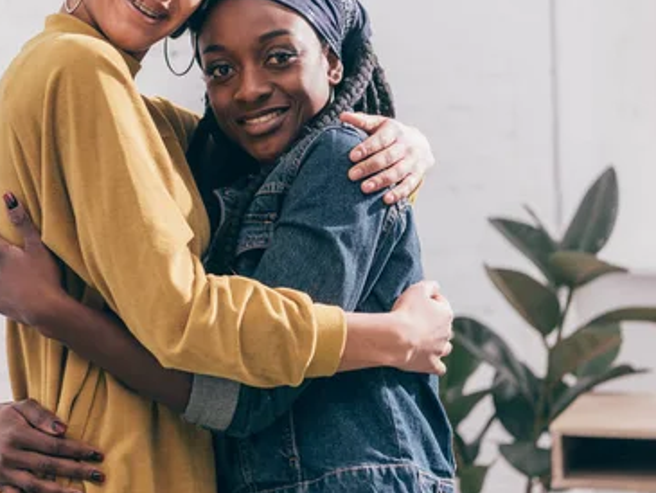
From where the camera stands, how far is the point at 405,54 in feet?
9.91

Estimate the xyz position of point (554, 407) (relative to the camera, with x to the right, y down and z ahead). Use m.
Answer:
(0.47, 0.34, 2.66)

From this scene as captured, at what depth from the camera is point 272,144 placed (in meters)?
1.43

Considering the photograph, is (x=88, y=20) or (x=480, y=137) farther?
(x=480, y=137)

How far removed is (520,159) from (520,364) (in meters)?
0.61

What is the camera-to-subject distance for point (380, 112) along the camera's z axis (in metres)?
1.60

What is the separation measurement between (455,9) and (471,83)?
0.60ft

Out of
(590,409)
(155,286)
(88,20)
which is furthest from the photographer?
(590,409)

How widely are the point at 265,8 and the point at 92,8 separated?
194mm

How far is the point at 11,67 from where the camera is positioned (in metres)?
1.26

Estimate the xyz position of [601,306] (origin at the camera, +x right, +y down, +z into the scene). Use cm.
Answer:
(68, 15, 316)

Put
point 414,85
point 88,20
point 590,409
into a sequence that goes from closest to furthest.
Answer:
1. point 88,20
2. point 590,409
3. point 414,85

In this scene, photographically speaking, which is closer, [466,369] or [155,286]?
[155,286]

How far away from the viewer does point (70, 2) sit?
4.58 feet

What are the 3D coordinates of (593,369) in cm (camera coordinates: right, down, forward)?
(57, 26, 271)

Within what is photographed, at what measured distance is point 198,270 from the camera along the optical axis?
47.7 inches

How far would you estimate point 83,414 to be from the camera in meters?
1.28

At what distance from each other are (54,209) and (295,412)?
336mm

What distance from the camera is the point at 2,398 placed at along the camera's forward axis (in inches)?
98.2

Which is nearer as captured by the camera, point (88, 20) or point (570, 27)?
point (88, 20)

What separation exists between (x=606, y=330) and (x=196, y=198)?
1465 mm

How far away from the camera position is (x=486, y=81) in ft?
10.1

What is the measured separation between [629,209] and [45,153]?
215cm
